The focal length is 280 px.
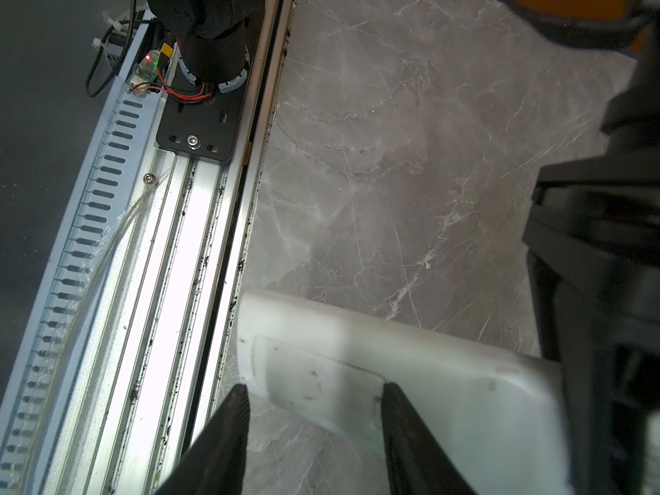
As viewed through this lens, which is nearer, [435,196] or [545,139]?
[435,196]

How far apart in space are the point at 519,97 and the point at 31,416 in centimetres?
62.4

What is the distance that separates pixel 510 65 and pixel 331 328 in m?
0.482

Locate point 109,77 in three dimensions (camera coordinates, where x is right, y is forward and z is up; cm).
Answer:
(-21.7, 26.0, 15.7)

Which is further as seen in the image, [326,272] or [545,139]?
[545,139]

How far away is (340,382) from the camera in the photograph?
10.2 centimetres

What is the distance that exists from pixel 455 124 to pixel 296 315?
0.350 metres

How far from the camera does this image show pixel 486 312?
32.8 cm

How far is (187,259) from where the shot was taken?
0.256m

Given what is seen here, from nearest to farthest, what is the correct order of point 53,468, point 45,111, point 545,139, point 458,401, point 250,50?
point 458,401 < point 53,468 < point 45,111 < point 250,50 < point 545,139

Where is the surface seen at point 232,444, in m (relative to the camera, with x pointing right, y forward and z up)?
(-0.025, 0.072, -0.047)

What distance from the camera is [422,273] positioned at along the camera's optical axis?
0.315 meters

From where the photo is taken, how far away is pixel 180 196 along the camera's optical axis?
26.3 cm

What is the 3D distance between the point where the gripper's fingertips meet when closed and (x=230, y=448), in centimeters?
3.2

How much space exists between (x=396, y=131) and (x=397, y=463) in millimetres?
323

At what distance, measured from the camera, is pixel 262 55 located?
308 mm

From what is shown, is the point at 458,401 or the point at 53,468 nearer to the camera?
the point at 458,401

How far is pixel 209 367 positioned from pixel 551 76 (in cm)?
58.5

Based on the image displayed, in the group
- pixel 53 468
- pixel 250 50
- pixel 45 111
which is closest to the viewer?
pixel 53 468

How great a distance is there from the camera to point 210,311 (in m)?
0.256

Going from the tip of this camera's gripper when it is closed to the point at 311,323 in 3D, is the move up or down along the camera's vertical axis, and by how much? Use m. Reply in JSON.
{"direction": "up", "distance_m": 0.019}

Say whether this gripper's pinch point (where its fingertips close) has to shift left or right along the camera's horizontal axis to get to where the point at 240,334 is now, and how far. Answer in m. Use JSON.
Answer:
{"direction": "left", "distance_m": 0.035}

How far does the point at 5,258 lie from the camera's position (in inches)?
8.54

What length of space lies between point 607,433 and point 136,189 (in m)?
0.318

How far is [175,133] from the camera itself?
0.858ft

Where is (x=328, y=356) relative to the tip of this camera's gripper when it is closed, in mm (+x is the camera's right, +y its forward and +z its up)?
(4, 9, 10)

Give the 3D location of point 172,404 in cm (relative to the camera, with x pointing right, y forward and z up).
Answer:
(-13.6, 23.6, -12.6)
